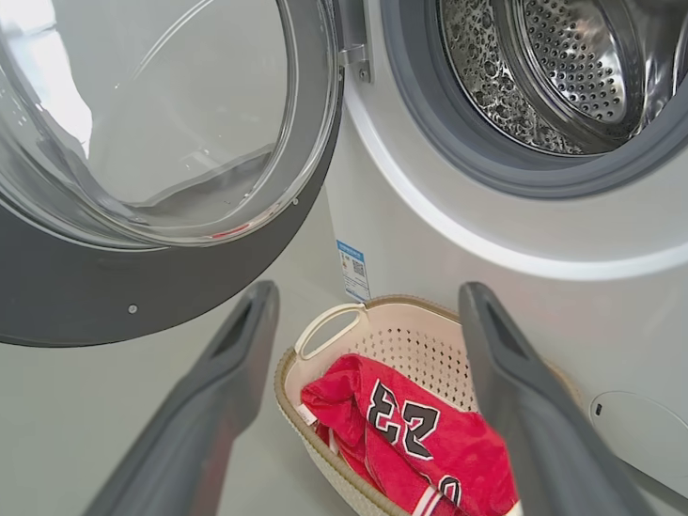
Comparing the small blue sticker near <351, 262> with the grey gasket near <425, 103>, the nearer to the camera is the grey gasket.
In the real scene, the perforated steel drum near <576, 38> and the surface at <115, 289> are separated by 68.0 centimeters, point to point.
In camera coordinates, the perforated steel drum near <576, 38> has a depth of 66.4 centimeters.
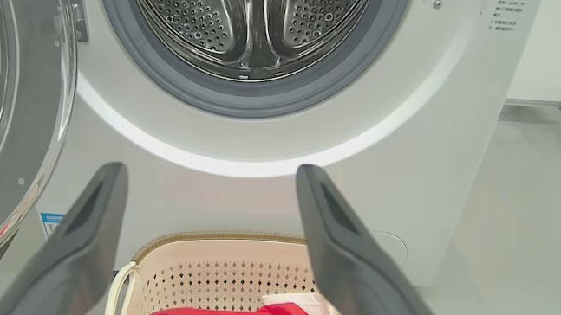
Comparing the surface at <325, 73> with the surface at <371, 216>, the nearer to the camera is the surface at <325, 73>.
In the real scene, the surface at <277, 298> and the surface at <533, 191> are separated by 64.7 centimeters, point to point.
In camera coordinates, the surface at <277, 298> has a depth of 59.1 centimeters.
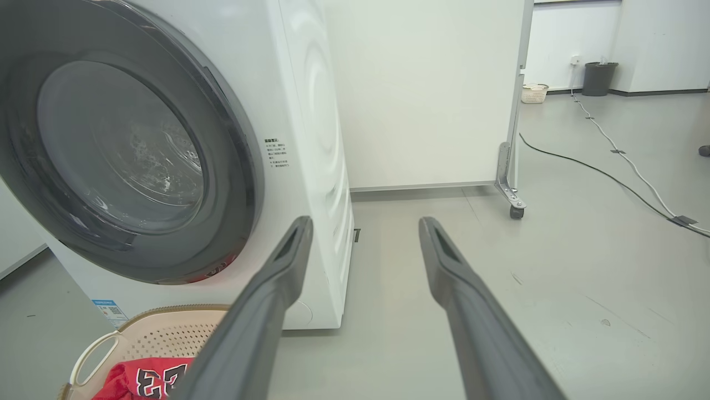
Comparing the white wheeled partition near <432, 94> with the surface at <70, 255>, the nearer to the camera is the surface at <70, 255>.
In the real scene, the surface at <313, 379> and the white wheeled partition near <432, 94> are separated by 84.7 centimeters, point to point.
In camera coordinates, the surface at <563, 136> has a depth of 149.1 centimeters.
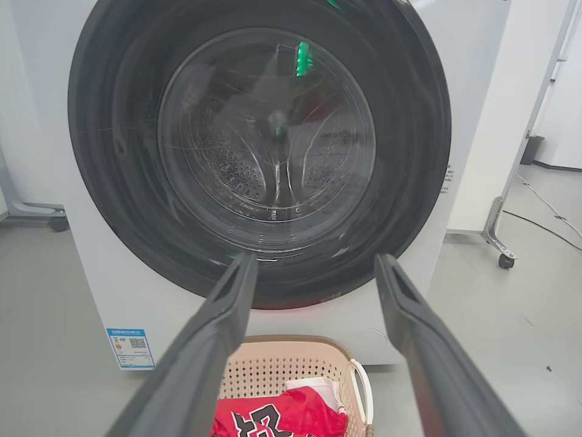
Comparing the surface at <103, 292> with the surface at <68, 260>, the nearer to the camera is the surface at <103, 292>.
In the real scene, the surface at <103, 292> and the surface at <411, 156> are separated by 52.9 centimeters, point to point.
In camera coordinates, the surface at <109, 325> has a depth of 54.1 centimeters.
